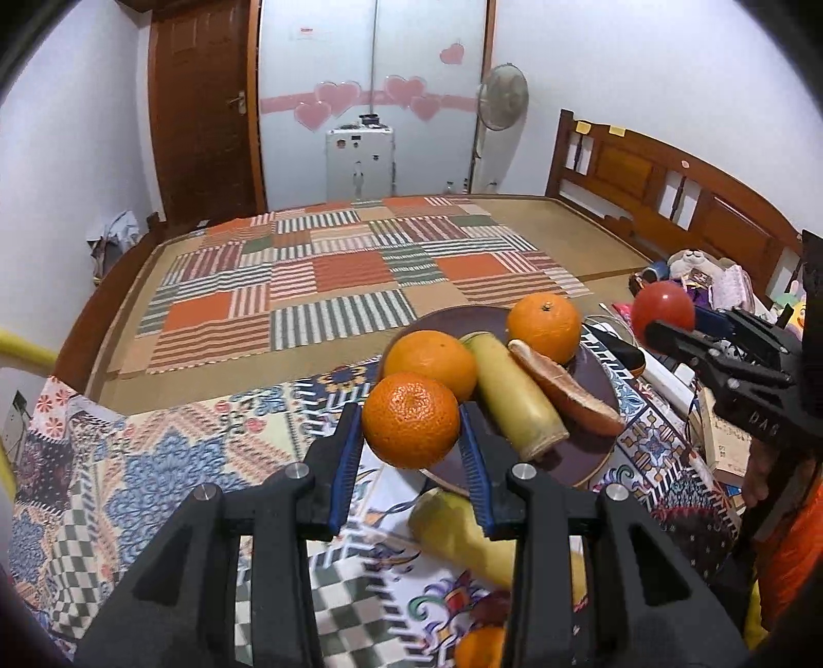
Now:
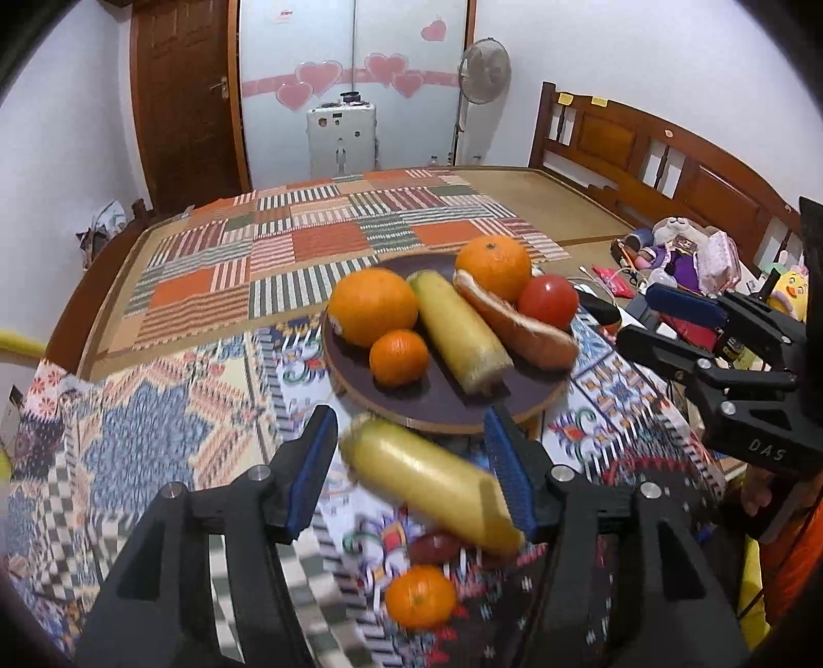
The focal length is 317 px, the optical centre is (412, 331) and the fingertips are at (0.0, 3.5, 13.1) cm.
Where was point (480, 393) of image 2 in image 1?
[533, 460]
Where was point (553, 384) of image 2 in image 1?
[603, 453]
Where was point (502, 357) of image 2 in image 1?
[560, 429]
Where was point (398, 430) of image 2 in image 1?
[462, 502]
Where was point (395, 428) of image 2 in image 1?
[459, 501]
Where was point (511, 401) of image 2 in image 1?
[563, 468]
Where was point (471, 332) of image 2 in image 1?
[530, 403]
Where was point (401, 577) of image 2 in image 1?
[466, 636]
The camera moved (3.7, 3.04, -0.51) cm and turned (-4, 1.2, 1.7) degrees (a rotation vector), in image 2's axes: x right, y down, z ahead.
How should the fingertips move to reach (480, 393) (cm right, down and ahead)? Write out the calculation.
Match in image 1: (533, 460)
Lens distortion: too large to triangulate
Depth ≈ 20.3 cm
Right of the camera ≈ 4.5 cm
Down from the camera ≈ 4.1 cm
From the fingertips = (right, down, depth) - fingertips = (4.5, 4.1, 20.3) - (0.0, 3.5, 13.1) = (4.5, 0.6, 7.2) cm
Would closing now pinch that exact spot? no
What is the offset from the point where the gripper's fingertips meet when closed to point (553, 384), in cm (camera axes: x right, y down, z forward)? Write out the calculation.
Match in image 1: (603, 453)
Lens distortion: too large to triangulate
Depth ≈ 19.7 cm
Right of the camera ≈ 9.5 cm
Down from the camera ≈ 3.6 cm
From the fingertips = (right, down, depth) - fingertips = (9.5, 3.6, 19.7) - (0.0, 3.5, 13.1) = (9.5, 0.1, 6.6) cm
Would closing now pinch that exact spot? no
